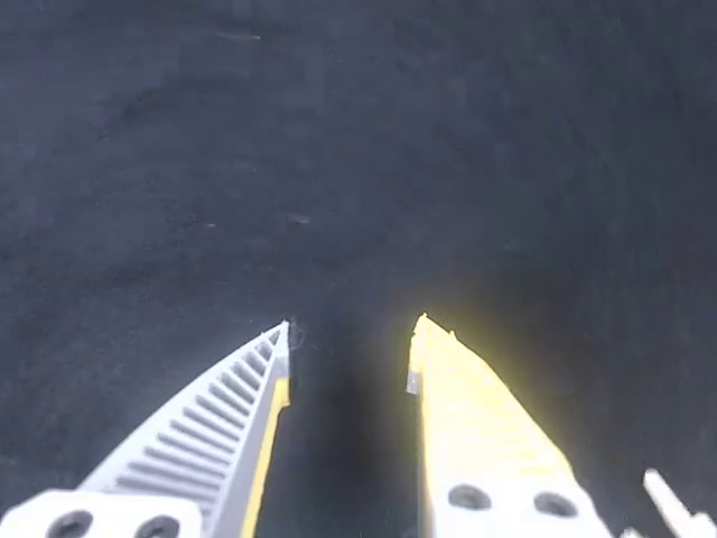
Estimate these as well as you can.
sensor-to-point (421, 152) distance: 6.3 inches
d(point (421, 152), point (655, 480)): 5.6 inches
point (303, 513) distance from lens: 6.3 inches
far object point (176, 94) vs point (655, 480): Point (655, 480)
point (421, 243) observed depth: 6.4 inches
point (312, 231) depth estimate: 6.1 inches
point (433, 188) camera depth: 6.3 inches
